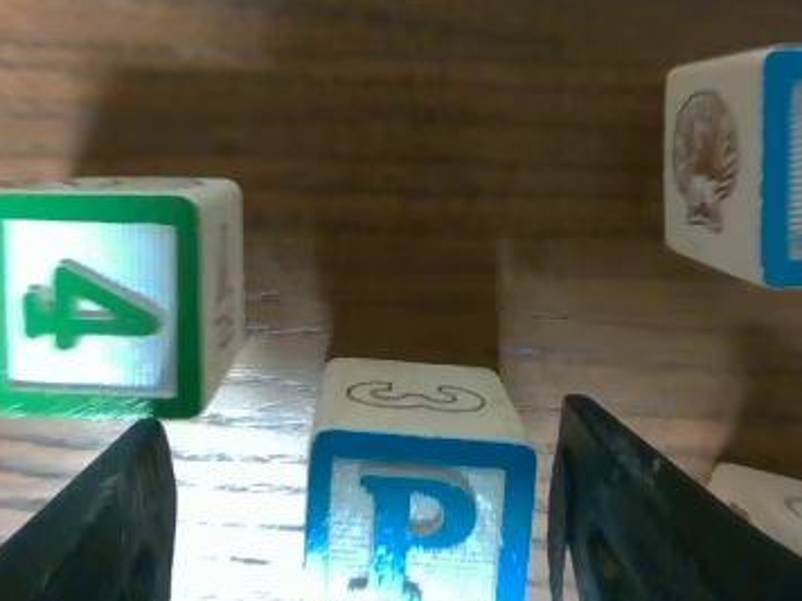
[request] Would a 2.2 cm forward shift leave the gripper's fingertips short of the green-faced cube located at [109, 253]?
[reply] No
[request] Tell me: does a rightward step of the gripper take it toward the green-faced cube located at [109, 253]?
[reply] No
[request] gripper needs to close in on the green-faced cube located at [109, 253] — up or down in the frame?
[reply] Up
